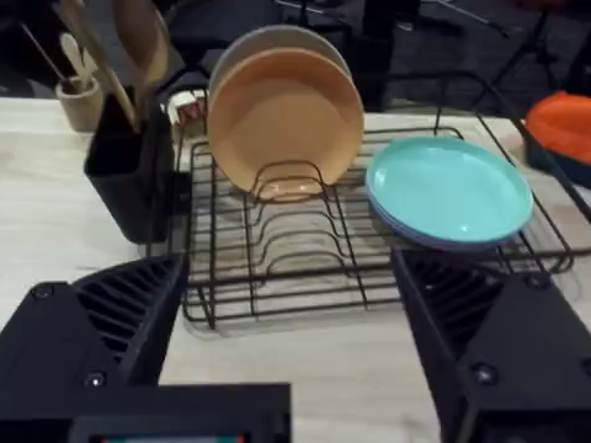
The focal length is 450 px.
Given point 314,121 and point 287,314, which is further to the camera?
point 314,121

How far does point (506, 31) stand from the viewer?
2.76m

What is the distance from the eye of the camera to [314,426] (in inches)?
14.83

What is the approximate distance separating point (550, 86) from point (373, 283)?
7.732 feet

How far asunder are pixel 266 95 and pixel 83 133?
310 millimetres

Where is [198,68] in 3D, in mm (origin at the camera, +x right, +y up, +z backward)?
(-410, 649, -1885)

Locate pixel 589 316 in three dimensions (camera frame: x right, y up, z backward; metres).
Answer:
(0.288, -0.094, -0.451)

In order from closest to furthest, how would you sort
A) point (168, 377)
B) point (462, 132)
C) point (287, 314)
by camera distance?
point (168, 377)
point (287, 314)
point (462, 132)

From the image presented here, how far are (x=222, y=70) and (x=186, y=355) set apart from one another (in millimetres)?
303

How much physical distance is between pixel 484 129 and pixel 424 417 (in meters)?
0.43

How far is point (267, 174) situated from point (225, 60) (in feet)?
0.45

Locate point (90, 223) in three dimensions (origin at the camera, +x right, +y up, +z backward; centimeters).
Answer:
(-24.1, -0.2, -52.2)

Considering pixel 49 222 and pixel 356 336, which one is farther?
pixel 49 222

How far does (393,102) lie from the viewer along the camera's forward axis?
215.8cm

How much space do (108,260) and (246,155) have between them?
193 mm

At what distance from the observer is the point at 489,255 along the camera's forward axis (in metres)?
0.49

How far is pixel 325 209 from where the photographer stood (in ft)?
1.77

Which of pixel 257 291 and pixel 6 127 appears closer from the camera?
pixel 257 291

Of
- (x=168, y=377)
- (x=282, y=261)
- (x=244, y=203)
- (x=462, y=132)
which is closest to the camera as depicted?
(x=168, y=377)

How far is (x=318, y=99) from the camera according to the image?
1.650 ft

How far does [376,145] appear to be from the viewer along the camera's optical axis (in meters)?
0.62

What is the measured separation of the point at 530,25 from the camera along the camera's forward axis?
283.6cm

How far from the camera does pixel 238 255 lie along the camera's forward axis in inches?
19.29
